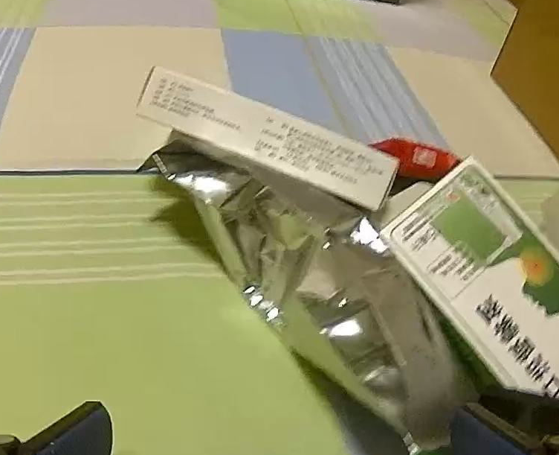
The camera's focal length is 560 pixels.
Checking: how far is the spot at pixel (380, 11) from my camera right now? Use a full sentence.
Along the camera's viewing axis, the spot at pixel (380, 11) is 528 millimeters out.

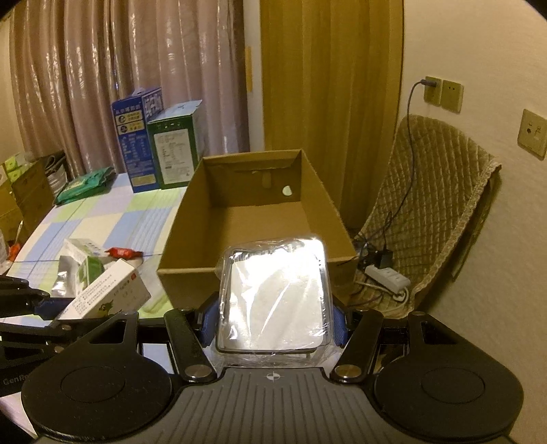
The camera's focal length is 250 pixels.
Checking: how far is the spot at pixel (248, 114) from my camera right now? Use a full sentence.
Along the camera's viewing axis, the spot at pixel (248, 114) is 1423 millimeters out.

